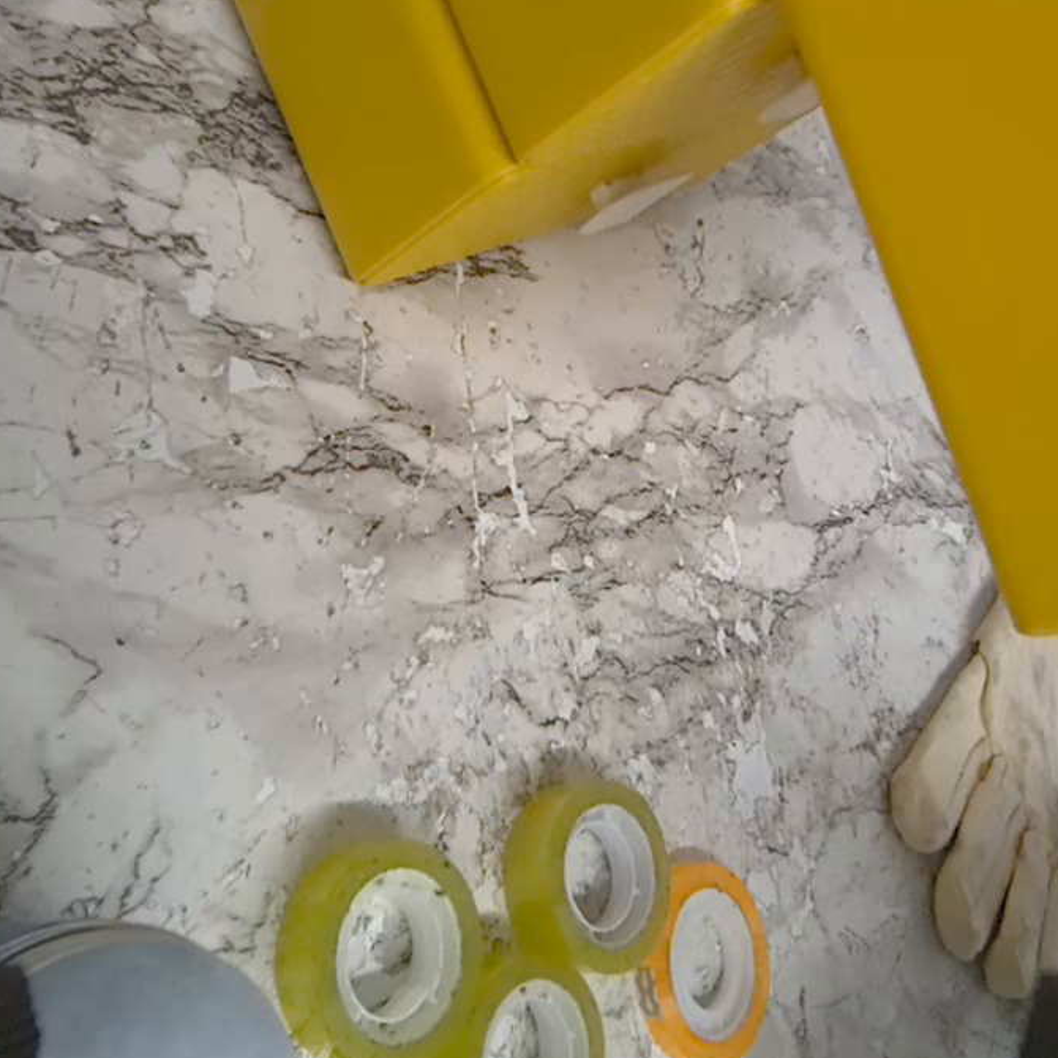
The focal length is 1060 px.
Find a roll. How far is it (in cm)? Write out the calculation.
Location: (381, 929)
Edges: (282, 932), (471, 977)
Apparent size = √((471 − 282)² + (977 − 932)²) = 194 px
Physical size ≈ 4.8 cm
Depth = focal length × physical size / apparent size = 1060 × 4.8 / 194 = 26.2 cm
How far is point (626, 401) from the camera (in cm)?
37.9
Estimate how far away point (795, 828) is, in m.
0.38
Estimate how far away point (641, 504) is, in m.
0.37
